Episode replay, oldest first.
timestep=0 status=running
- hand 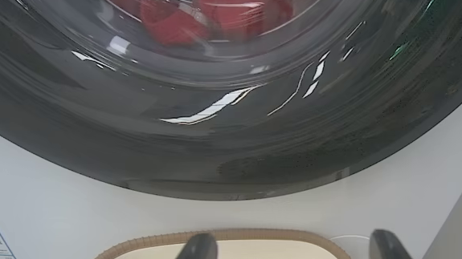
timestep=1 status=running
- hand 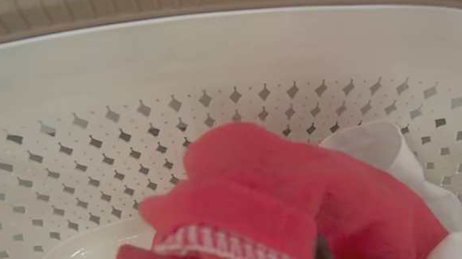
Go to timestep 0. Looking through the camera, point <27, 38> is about 31.8 cm away.
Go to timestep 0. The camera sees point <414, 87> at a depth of 28.5 cm.
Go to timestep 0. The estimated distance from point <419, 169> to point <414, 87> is 13.2 cm.
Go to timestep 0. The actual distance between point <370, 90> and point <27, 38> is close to 25.5 cm.
